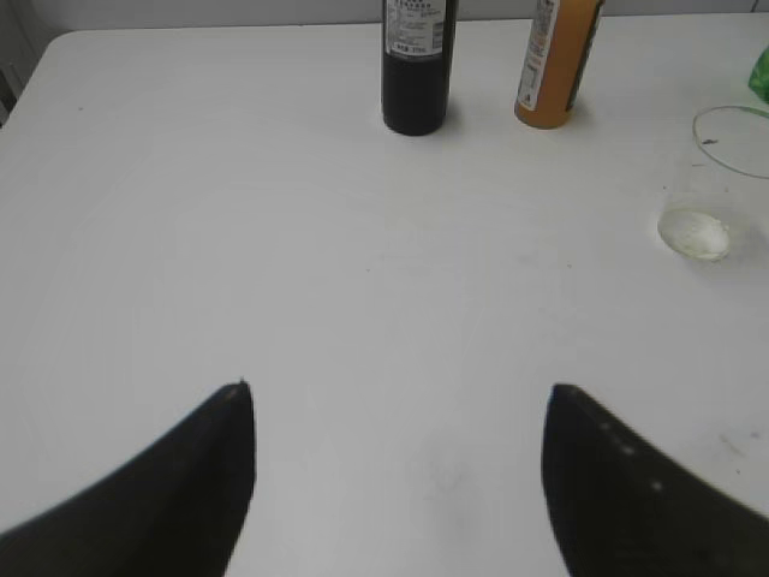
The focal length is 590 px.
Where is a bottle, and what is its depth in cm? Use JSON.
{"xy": [565, 24], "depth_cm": 45.4}
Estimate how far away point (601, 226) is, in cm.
44.4
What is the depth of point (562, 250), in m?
0.428
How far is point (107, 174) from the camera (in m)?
0.481
